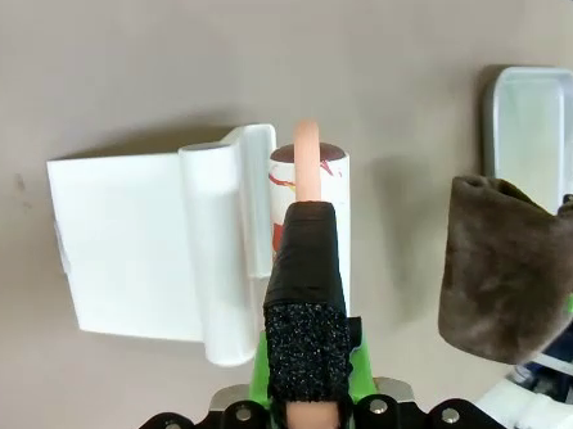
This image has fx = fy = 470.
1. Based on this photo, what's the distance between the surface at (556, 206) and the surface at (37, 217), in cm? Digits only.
71.7
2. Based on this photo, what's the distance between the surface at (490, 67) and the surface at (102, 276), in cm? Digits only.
46.0
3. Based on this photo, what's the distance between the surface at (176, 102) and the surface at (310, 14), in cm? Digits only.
12.6
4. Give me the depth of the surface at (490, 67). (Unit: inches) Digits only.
19.0
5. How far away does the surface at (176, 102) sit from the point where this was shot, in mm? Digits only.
276
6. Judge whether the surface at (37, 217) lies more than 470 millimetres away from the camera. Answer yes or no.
no
